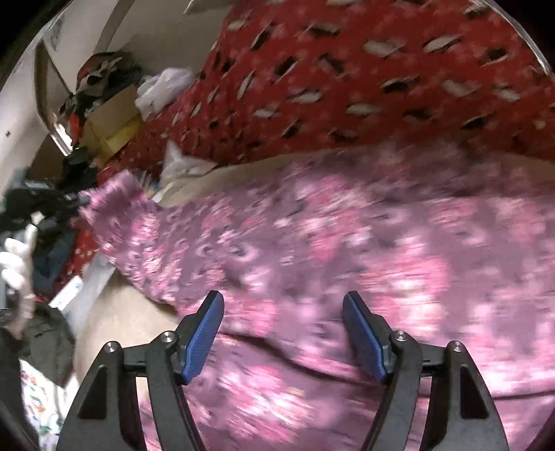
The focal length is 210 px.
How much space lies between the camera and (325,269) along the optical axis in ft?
0.472

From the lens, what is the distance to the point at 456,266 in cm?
10.2

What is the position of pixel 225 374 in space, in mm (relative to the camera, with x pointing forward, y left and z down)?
(119, 37, 93)

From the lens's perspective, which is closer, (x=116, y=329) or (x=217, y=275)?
(x=217, y=275)

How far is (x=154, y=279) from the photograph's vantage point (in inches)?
8.90

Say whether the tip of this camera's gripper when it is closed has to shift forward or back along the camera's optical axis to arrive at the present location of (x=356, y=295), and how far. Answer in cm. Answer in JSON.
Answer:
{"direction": "back", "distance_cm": 2.3}

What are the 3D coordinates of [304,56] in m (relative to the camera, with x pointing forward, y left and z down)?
(0.216, -0.033, -0.250)

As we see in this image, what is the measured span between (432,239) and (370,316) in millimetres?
79

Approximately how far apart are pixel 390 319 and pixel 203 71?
18.08 inches

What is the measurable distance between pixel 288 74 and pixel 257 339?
33.1cm

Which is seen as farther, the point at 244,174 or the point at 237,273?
the point at 244,174

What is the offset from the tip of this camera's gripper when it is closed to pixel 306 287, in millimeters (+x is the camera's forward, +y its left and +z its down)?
(12, -16, -2)

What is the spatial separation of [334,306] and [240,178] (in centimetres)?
22.4

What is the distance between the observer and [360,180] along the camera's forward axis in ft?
0.584

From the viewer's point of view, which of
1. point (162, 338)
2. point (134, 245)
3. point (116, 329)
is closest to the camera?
point (162, 338)

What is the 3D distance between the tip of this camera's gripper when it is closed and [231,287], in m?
0.053

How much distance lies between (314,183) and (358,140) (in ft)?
0.555

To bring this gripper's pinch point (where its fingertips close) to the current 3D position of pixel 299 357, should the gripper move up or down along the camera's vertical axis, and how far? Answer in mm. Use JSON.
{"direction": "down", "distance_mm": 35}

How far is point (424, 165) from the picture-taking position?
15.5cm

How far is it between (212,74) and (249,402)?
0.449 meters

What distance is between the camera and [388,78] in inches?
7.71

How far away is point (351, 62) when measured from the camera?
0.655 ft

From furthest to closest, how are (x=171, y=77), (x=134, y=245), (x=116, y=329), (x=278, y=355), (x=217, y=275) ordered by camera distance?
1. (x=171, y=77)
2. (x=134, y=245)
3. (x=116, y=329)
4. (x=217, y=275)
5. (x=278, y=355)

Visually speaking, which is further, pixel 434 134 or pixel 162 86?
pixel 162 86

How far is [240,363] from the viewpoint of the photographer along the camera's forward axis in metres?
0.122

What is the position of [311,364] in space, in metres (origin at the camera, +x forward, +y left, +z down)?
(0.107, -0.017, 0.074)

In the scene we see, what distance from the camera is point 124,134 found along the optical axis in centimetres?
59.6
